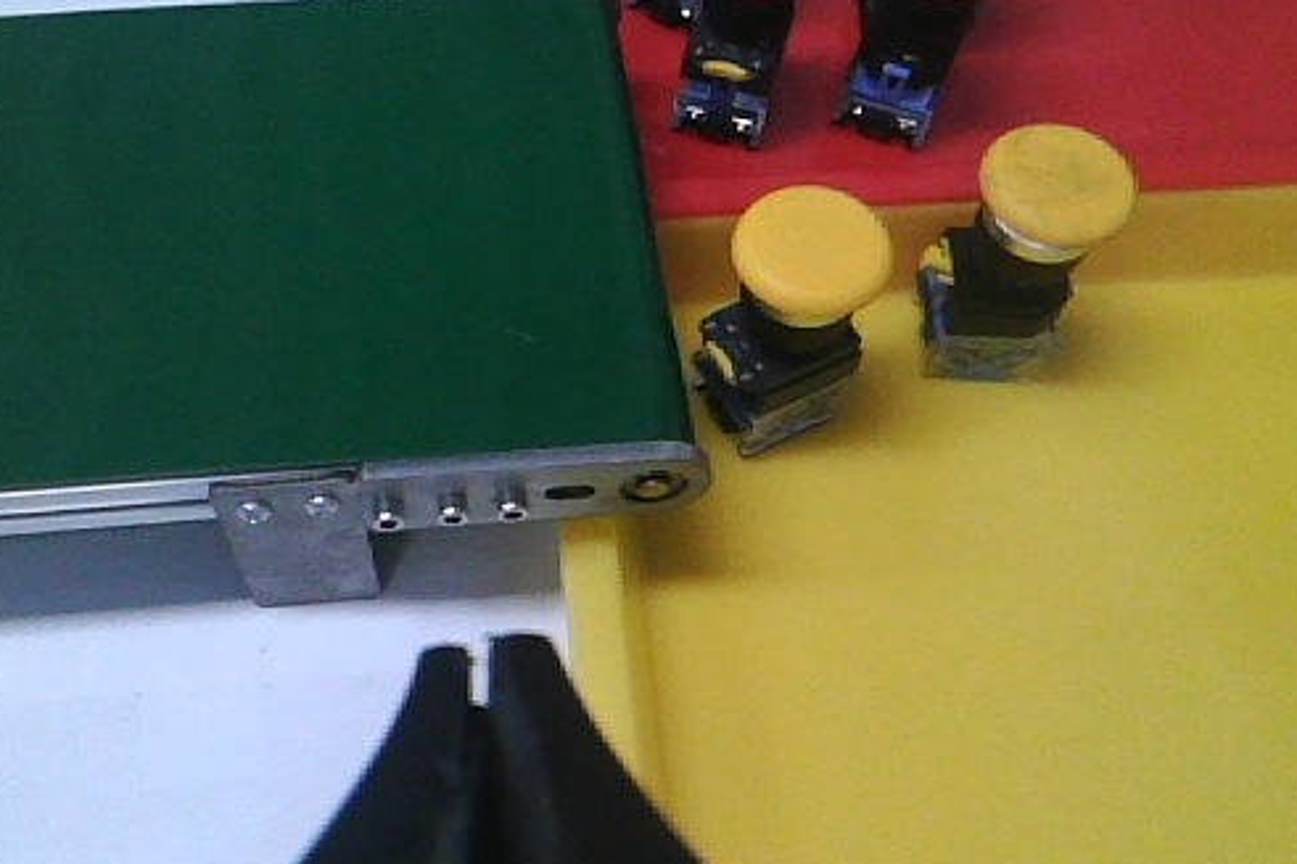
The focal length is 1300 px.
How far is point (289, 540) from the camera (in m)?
0.311
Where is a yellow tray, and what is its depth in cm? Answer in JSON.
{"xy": [968, 675], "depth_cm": 33.5}
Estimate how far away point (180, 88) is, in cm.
34.9
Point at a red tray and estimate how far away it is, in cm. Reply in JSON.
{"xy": [1160, 9], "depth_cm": 45.9}
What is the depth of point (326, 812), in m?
0.322
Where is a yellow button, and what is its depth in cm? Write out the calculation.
Position in the image: (809, 247)
Endpoints: (759, 199), (862, 302)
Span in pixels = √((862 - 759)² + (302 - 199)²) = 146 px
Real span ≈ 3.6 cm
Depth = focal length · real span / span in pixels = 1300 · 3.6 / 146 = 32.1 cm
